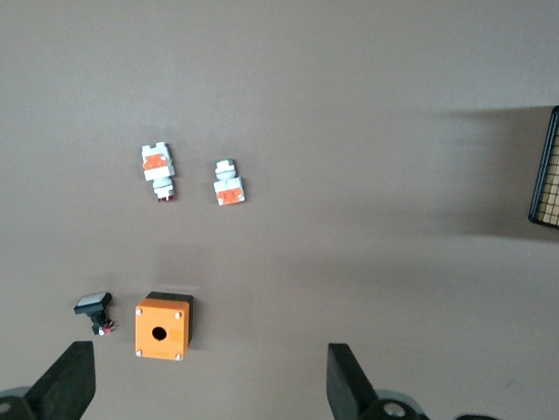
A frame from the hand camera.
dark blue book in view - N
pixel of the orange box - x=162, y=326
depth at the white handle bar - no white handle bar in this image
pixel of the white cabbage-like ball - not found
